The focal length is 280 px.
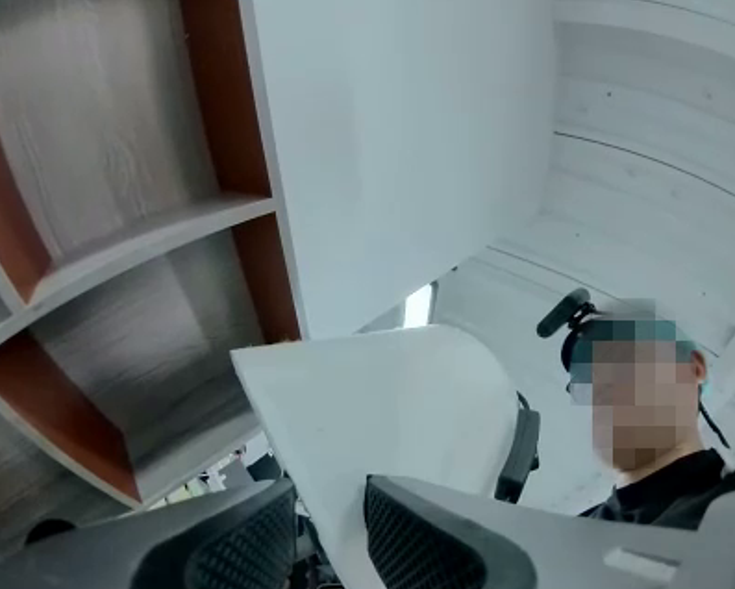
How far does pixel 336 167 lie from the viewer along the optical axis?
42.2 cm

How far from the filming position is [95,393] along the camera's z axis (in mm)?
235

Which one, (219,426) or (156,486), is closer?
(156,486)

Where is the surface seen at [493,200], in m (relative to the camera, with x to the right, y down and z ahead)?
(0.410, -0.312, 0.892)

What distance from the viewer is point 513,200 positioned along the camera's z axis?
1.04m

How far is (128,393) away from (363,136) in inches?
20.24

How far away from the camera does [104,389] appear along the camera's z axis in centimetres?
24.4

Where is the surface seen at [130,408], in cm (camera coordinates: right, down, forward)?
(-31.7, 14.2, 27.5)

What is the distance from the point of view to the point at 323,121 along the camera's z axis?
14.81 inches

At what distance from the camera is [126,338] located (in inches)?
10.15

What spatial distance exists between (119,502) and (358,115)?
2.071ft

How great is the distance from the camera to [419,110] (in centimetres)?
50.8

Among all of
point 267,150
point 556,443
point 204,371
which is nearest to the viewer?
point 267,150

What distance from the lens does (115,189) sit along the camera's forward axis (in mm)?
213

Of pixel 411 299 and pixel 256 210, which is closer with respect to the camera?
pixel 256 210

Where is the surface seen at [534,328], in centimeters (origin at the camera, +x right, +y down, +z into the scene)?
(108.2, 19.0, 169.8)

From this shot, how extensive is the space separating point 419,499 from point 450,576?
0.093 ft

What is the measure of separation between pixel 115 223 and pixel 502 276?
1.89 meters

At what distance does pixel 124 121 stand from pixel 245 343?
32.2cm

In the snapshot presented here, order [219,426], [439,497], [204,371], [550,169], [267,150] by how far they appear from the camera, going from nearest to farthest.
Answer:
1. [439,497]
2. [267,150]
3. [219,426]
4. [204,371]
5. [550,169]

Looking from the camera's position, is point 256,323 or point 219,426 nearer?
point 219,426

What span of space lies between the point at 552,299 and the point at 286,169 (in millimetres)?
1699

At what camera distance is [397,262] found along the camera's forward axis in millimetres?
624
